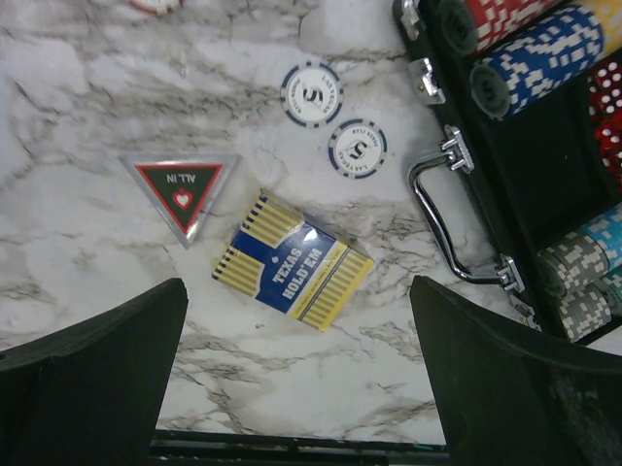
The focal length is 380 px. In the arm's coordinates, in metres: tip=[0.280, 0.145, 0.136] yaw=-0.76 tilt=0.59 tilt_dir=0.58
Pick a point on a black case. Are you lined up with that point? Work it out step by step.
Black case: pixel (538, 182)
Where the gripper would land: (280, 219)
Error right in the image ≈ 0.191 m
Error up in the image ≈ 0.016 m
Image right, in the arm's axes = (cos(yaw), sin(yaw)) = (cos(-0.76), sin(-0.76)) = (0.725, -0.689)
Image up, in the arm's axes = (-sin(yaw), cos(yaw)) = (0.689, 0.725)
Move = error right × image right + error up × image up = 0.191 × (0.725, -0.689) + 0.016 × (0.689, 0.725) = (0.149, -0.120) m
Goal = tip + move = (0.280, 0.145) + (0.149, -0.120) = (0.429, 0.025) m
Length of the move = √(0.149² + (-0.120)²) = 0.191 m
Lined up (within 0.02 m)? 0.191 ≥ 0.02, so no
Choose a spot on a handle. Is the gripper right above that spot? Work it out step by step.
Handle: pixel (454, 155)
Where the gripper would land: (280, 219)
Error right in the image ≈ 0.109 m
Error up in the image ≈ 0.039 m
Image right, in the arm's axes = (cos(yaw), sin(yaw)) = (cos(-0.76), sin(-0.76)) = (0.725, -0.689)
Image up, in the arm's axes = (-sin(yaw), cos(yaw)) = (0.689, 0.725)
Move = error right × image right + error up × image up = 0.109 × (0.725, -0.689) + 0.039 × (0.689, 0.725) = (0.106, -0.047) m
Goal = tip + move = (0.280, 0.145) + (0.106, -0.047) = (0.386, 0.098) m
Length of the move = √(0.106² + (-0.047)²) = 0.116 m
Lined up (within 0.02 m)? 0.116 ≥ 0.02, so no
